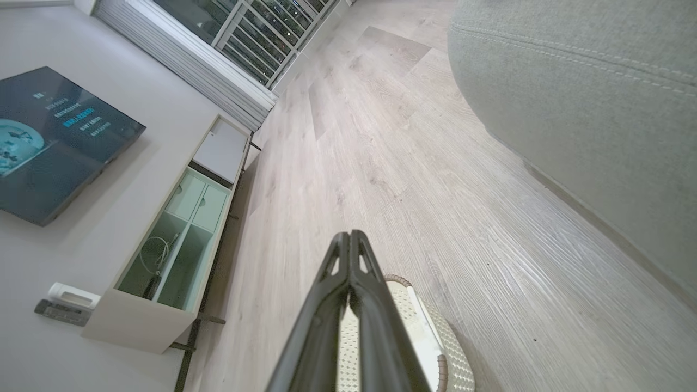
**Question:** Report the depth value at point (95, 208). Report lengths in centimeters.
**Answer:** Estimated at 161.3 centimeters.

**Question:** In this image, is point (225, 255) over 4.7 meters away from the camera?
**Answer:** No

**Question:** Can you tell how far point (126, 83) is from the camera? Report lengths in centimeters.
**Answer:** Somewhere near 261.2 centimeters.

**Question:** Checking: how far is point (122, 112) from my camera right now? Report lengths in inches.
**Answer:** It's about 85.4 inches away.

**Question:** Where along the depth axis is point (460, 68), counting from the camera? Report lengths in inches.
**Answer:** Maybe 15.0 inches.

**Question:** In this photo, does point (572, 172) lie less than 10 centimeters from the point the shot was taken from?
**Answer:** No

